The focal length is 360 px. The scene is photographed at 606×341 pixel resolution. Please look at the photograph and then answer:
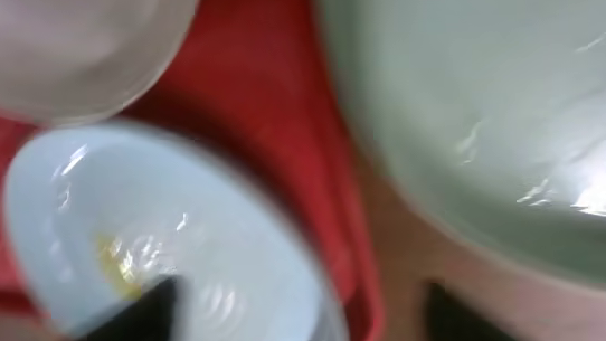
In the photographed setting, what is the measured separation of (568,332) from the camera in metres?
0.148

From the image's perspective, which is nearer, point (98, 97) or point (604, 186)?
point (604, 186)

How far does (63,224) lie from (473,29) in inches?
8.67

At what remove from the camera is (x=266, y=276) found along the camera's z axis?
0.180m

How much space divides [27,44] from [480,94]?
0.573 feet

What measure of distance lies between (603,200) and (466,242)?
44 millimetres

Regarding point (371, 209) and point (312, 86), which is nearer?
point (312, 86)

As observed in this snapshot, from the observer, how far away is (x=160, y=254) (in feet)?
0.648

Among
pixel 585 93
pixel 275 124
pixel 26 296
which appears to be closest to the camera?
pixel 585 93

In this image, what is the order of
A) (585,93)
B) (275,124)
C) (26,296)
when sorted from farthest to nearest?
(26,296)
(275,124)
(585,93)

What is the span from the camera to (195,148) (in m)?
0.153

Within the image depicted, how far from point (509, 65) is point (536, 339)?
0.121 metres

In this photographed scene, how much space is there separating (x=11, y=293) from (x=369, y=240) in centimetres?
30.7

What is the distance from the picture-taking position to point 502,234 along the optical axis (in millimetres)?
130

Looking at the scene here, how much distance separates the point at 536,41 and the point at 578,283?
0.282ft

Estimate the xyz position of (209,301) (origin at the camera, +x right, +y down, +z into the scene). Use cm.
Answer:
(-5.3, 7.3, 20.5)

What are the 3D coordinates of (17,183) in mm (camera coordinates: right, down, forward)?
(-146, 7, 182)

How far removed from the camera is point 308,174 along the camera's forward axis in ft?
0.470

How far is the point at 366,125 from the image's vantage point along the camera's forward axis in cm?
12.0

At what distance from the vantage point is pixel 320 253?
6.49 inches

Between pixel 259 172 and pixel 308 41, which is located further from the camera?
pixel 259 172

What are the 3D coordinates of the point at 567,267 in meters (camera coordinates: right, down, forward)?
(0.091, 0.033, 0.126)

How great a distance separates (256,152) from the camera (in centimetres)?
14.5
